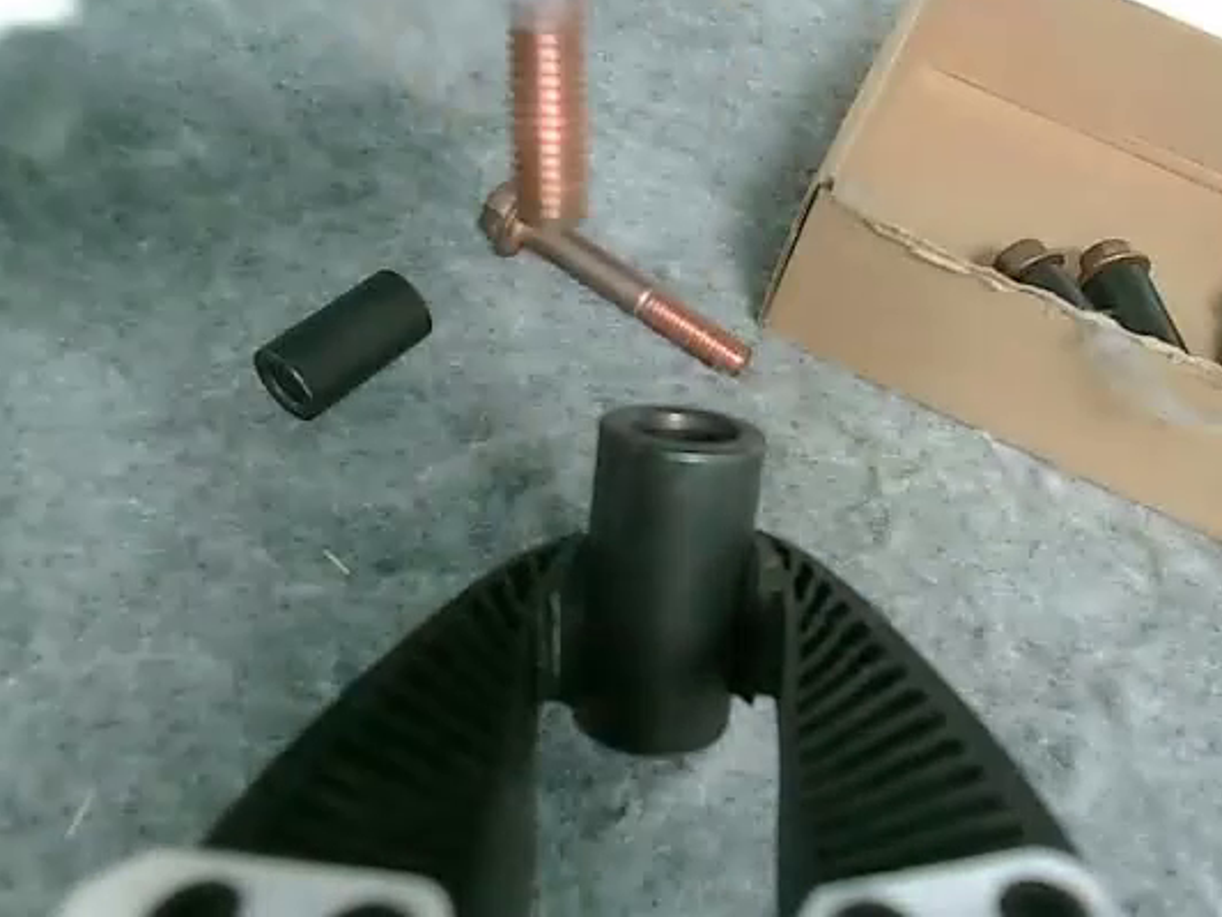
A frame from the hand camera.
Input: the loose sleeve near column 341, row 343, width
Report lengths in inches. Reply in plain English.
Output: Approximately 0.7 inches.
Input: Looking at this picture, how long is the loose sleeve near column 341, row 343 in inches? Reply in plain English.
Output: Approximately 1.4 inches.
Input: Please tell me the depth of the black sleeve near column 671, row 575 as seen from the camera. Report lengths in inches. Reply in plain English.
Output: The black sleeve near column 671, row 575 sits about 4.4 inches away.
